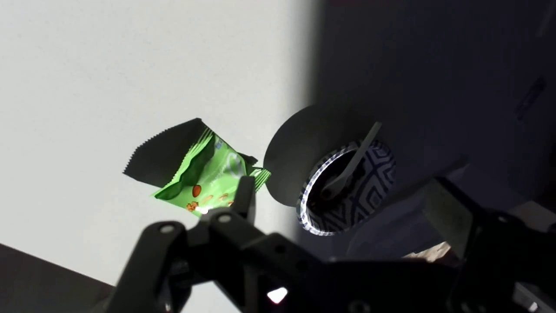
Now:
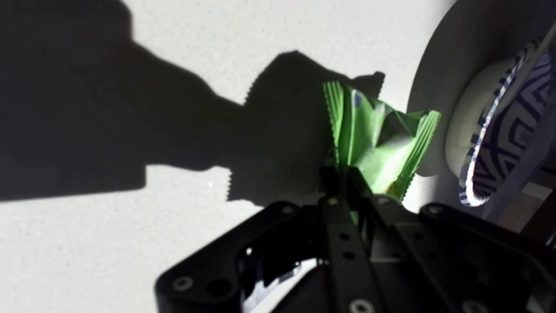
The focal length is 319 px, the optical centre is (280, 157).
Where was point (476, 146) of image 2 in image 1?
[303, 194]
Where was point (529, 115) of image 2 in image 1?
[380, 186]
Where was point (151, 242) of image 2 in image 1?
[83, 191]
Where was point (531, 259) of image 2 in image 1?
on the gripper
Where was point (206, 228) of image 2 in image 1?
[113, 193]
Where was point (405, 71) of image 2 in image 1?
[260, 140]
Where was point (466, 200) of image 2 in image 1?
[306, 228]
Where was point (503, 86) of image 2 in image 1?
[324, 163]
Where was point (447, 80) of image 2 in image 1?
[303, 150]
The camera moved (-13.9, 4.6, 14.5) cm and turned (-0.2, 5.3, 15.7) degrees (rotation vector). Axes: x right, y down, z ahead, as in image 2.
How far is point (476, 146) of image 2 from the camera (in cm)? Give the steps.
Same point in image 1: (303, 194)
Lens distortion: small
With the camera's turn undone = (303, 194) rotated by (0.2, -5.3, -15.7) degrees = (283, 189)
Shift in x = 283 - 476 = -193 px
Pixels from centre = 283 - 280 = 3 px
Depth = (focal length × move right - pixels from centre × move ahead) / shift = (319 × (-13.9) - 3 × 14.5) / (-193) = (-4434.1 - 43.5) / (-193) = -4477.6 / (-193) = 23.2 cm
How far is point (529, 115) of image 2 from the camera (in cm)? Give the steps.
Same point in image 1: (380, 186)
Lens distortion: small
With the camera's turn undone = (380, 186) rotated by (0.2, -5.3, -15.7) degrees = (353, 161)
Shift in x = 353 - 529 = -176 px
Pixels from centre = 353 - 280 = 73 px
Depth = (focal length × move right - pixels from centre × move ahead) / shift = (319 × (-13.9) - 73 × 14.5) / (-176) = (-4434.1 - 1058.5) / (-176) = -5492.6 / (-176) = 31.2 cm
